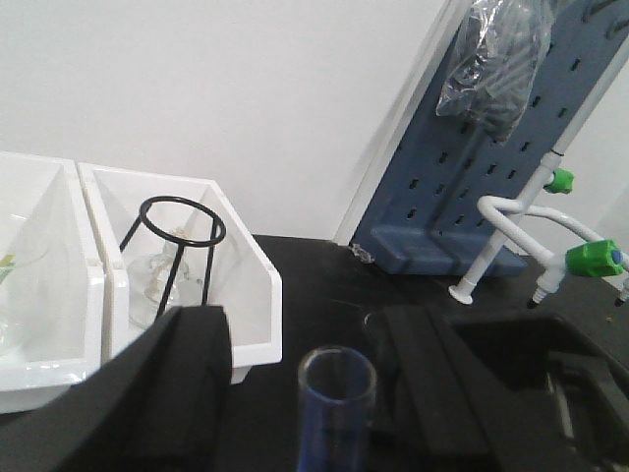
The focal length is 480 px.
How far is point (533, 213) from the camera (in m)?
0.788
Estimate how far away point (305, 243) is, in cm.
80.6
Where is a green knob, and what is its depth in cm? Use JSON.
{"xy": [600, 258], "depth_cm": 55.5}
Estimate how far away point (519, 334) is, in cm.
88.9
